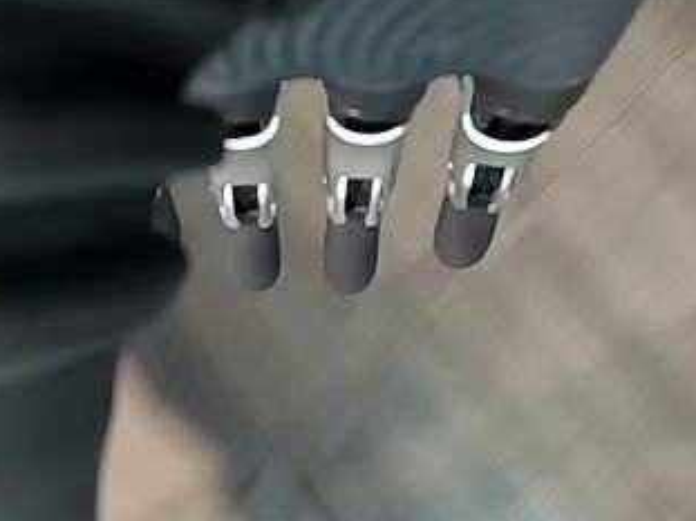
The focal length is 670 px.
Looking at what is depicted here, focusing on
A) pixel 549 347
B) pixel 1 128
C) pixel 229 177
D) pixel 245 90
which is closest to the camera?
pixel 1 128

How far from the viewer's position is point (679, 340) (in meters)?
0.60

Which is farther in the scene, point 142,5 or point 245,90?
point 245,90

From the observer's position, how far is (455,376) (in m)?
0.67

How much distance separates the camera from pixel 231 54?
98 mm

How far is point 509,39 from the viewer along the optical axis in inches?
4.06

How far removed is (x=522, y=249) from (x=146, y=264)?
0.61 metres

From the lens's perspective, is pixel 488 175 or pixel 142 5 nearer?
pixel 142 5

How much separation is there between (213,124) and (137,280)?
0.062 feet

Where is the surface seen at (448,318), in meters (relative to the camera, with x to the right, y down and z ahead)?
(0.096, 0.058, 0.674)

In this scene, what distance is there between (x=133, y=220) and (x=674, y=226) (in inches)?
23.84

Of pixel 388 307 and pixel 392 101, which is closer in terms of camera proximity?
pixel 392 101

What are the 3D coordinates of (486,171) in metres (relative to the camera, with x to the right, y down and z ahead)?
(0.029, -0.018, 0.156)

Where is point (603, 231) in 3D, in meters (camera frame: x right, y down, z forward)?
(0.214, -0.021, 0.623)

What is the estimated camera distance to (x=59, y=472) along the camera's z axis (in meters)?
0.06

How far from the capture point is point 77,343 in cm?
5.9

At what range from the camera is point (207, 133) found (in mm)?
70

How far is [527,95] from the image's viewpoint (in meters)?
0.13

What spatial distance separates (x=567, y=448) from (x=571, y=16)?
23.47 inches

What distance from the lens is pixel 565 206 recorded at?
2.083 feet

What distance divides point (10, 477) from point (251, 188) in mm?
107

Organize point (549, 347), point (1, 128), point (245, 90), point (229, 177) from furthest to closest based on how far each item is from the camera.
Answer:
point (549, 347), point (229, 177), point (245, 90), point (1, 128)

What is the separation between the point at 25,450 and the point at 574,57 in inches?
3.69
